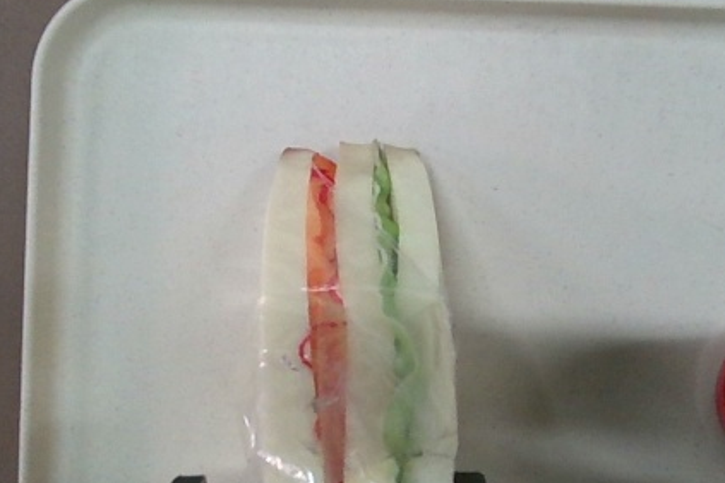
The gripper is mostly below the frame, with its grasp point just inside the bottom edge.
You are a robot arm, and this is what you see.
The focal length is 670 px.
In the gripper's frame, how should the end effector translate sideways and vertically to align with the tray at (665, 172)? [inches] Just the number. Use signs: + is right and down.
4.1, -2.8
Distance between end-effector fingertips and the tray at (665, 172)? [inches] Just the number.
5.5
